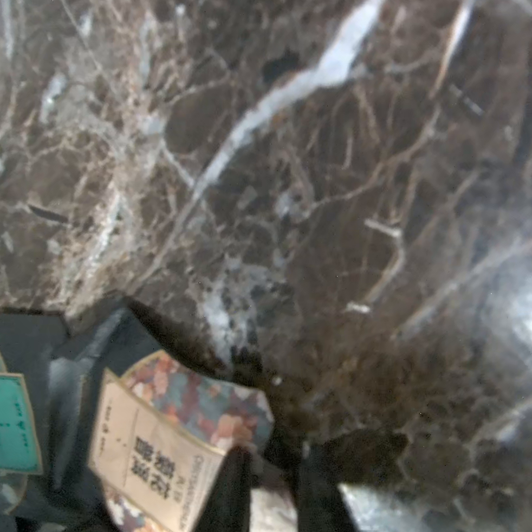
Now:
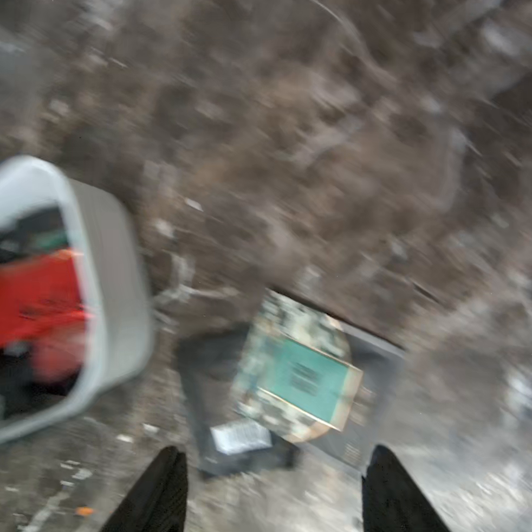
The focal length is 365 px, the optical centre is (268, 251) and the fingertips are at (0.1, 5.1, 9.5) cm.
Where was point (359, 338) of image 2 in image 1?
[5, 328]
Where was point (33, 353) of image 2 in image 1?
out of view
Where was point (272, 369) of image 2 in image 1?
out of view
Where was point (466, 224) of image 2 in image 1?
[54, 62]
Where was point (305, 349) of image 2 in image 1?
out of view
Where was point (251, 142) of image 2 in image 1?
out of view
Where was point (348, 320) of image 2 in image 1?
out of view
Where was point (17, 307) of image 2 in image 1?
out of view
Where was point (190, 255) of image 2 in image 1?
out of view
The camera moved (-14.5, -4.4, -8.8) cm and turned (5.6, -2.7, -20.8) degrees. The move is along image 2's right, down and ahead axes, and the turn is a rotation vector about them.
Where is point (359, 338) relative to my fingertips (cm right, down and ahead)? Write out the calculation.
In image 1: (5, 328)
Lens distortion: small
Without the rotation = (5, 328) rotated by (-5.6, 2.7, 20.8) degrees = (11, 268)
Disparity in x = 11 - 359 = -348 px
Pixels from centre = 11 - 268 = -257 px
Depth = (focal length * move right - pixels from centre * move ahead) / disparity = (365 * (-14.5) - (-257) * (-8.8)) / (-348) = (-5292.5 - 2261.6) / (-348) = -7554.1 / (-348) = 21.7 cm
Right of the camera: about 5.4 cm
Down from the camera: about 4.8 cm
Offset = (right, down, depth) - fingertips = (5.4, 4.8, 21.7) - (0.1, 5.1, 9.5) = (5.3, -0.3, 12.2) cm
Would closing now pinch that exact spot? no
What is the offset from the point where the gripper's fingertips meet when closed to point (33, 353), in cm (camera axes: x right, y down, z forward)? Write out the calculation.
In image 1: out of view, so can't triangulate
Depth by eye: about 26.5 cm
Right of the camera: about -17.1 cm
Down from the camera: about 6.9 cm
Offset = (right, down, depth) - fingertips = (-17.1, 6.9, 26.5) - (0.1, 5.1, 9.5) = (-17.2, 1.8, 17.0) cm
Would closing now pinch that exact spot? no
